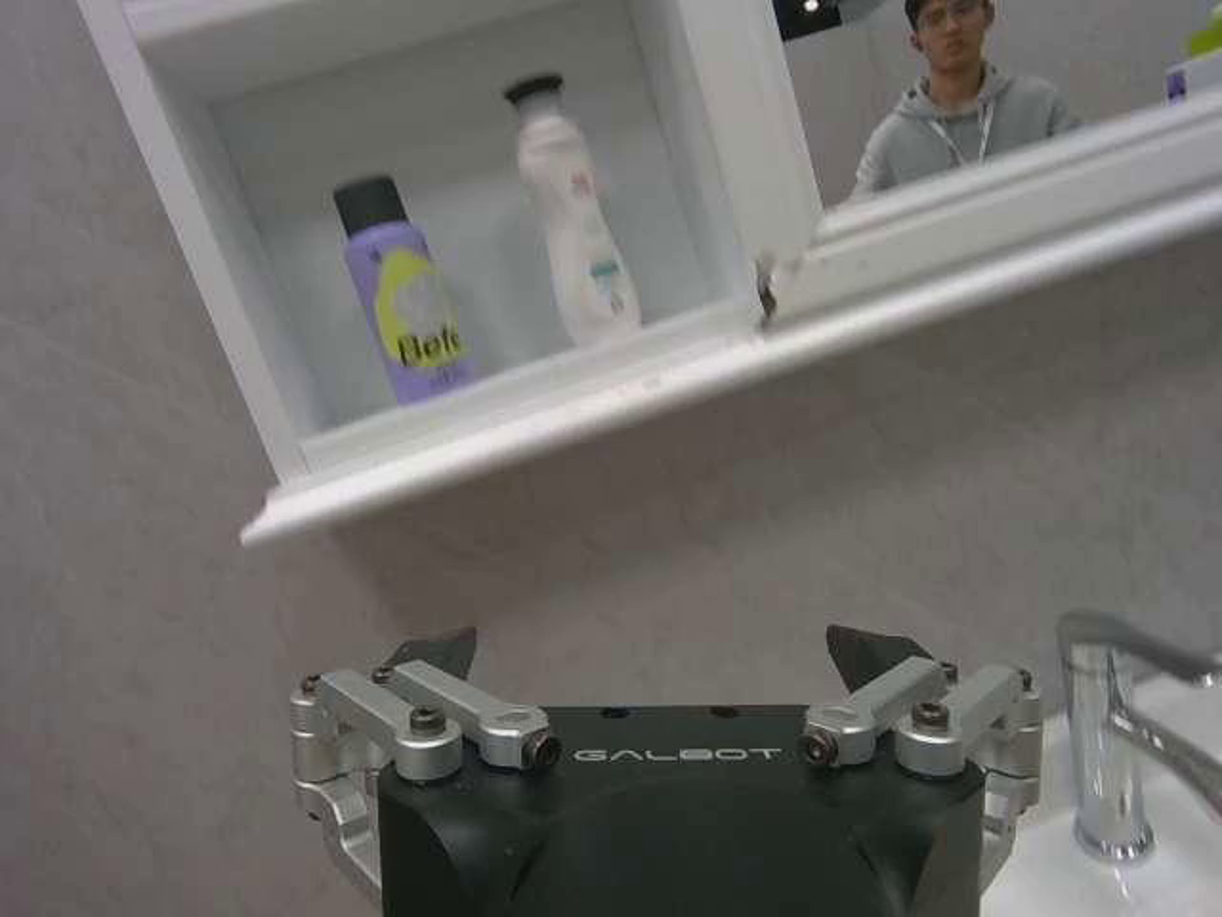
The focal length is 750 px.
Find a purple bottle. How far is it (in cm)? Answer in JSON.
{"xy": [409, 314], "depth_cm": 34.8}
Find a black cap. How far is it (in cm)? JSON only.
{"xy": [367, 201], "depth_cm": 33.4}
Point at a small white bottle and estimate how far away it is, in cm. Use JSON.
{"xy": [592, 281], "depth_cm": 36.3}
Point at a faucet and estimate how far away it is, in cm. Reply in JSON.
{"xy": [1117, 801], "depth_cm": 41.5}
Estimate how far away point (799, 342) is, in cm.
34.0
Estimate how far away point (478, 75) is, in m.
0.38
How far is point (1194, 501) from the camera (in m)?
0.48
